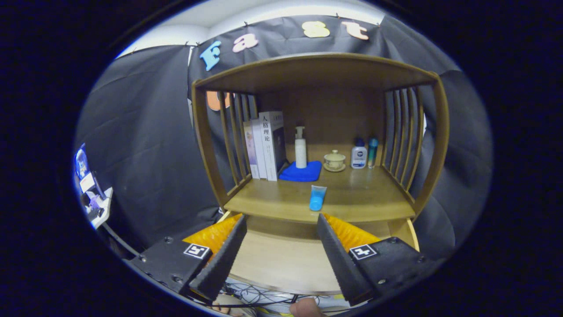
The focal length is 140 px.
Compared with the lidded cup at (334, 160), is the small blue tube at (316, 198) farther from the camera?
No.
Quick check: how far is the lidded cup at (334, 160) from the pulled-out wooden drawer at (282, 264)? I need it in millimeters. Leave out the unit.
430
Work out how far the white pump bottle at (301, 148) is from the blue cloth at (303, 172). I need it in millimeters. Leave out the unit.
111
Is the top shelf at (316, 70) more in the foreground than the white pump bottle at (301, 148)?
Yes.
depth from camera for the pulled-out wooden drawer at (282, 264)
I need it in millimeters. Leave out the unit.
270
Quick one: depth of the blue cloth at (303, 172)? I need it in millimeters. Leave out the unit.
508
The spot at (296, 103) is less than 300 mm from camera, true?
No.
